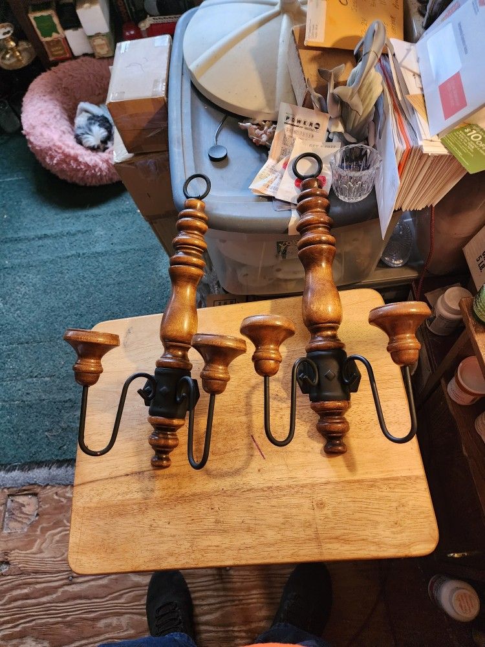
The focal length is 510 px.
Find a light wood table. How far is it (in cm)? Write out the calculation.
Pixel: (249, 466)
Endpoints: (76, 476), (418, 453)
Apparent size = sqrt((418 - 76)^2 + (476 - 453)^2) = 343 px
Actual size ≈ 54.4 cm
Depth = focal length * actual size / apparent size = 510 * 54.4 / 343 = 80.9 cm
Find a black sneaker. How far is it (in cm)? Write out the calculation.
Pixel: (306, 598)
Endpoints: (299, 628), (315, 562)
Apparent size = sqrt((315 - 299)^2 + (628 - 562)^2) = 68 px
Actual size ≈ 15.7 cm
Depth = focal length * actual size / apparent size = 510 * 15.7 / 68 = 117.8 cm
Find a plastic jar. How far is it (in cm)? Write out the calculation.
Pixel: (447, 311)
Endpoints: (435, 334), (460, 287)
Apparent size = sqrt((460 - 435)^2 + (334 - 287)^2) = 53 px
Actual size ≈ 11.2 cm
Depth = focal length * actual size / apparent size = 510 * 11.2 / 53 = 107.8 cm
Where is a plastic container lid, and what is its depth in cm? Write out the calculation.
Pixel: (236, 165)
Endpoints: (168, 79), (372, 244)
Apparent size = sqrt((372 - 168)^2 + (244 - 79)^2) = 262 px
Actual size ≈ 48.3 cm
Depth = focal length * actual size / apparent size = 510 * 48.3 / 262 = 94.0 cm
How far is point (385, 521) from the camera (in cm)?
77.3
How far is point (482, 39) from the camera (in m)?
0.746
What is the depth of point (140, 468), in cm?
83.7
